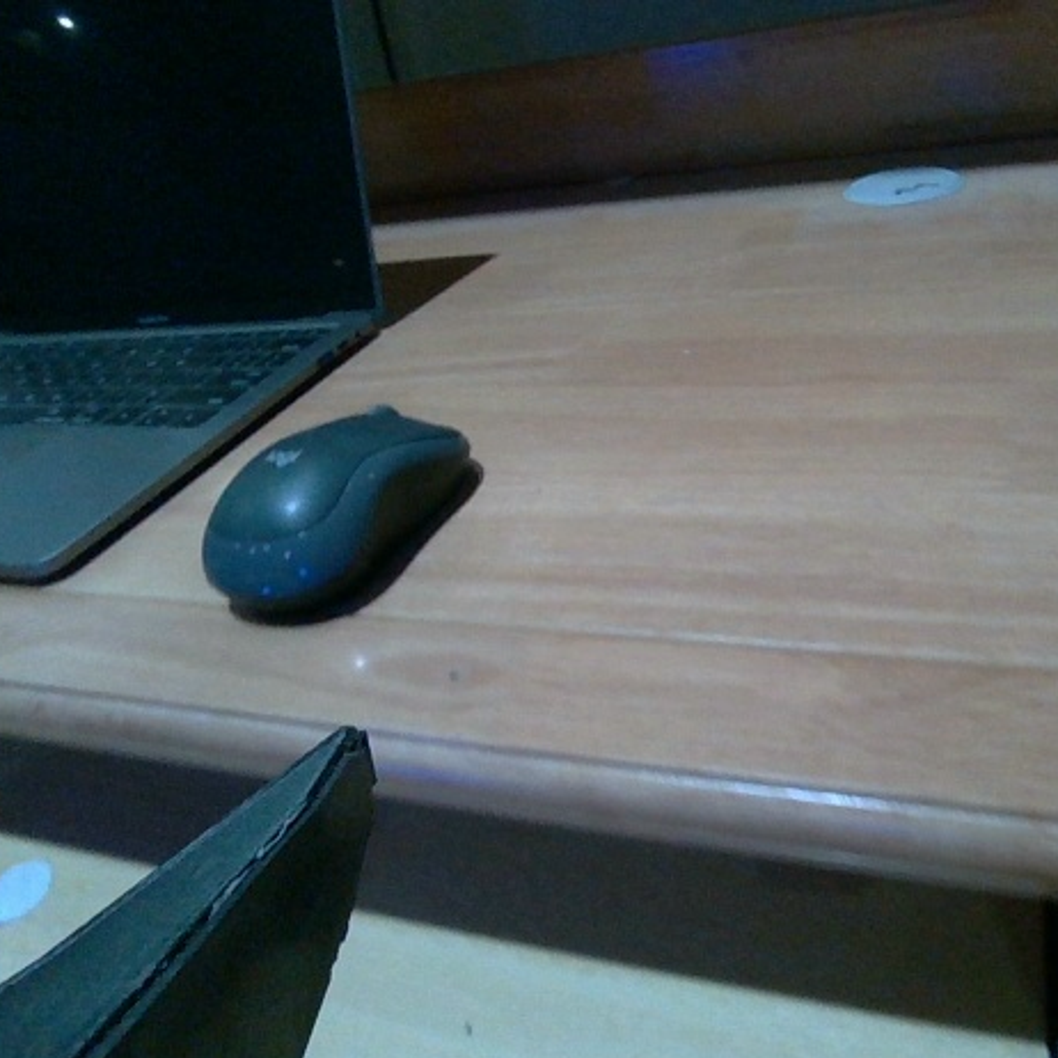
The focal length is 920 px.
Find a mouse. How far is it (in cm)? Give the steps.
Position in the image: (328, 502)
Opposite edges: (218, 589), (438, 424)
Size in pixels = sqrt((438 - 218)^2 + (589 - 424)^2) = 275 px
True size ≈ 8.6 cm
Depth = focal length * true size / size in pixels = 920 * 8.6 / 275 = 28.8 cm
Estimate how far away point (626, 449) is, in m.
0.330
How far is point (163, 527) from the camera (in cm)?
33.3
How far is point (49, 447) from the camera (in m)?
0.388
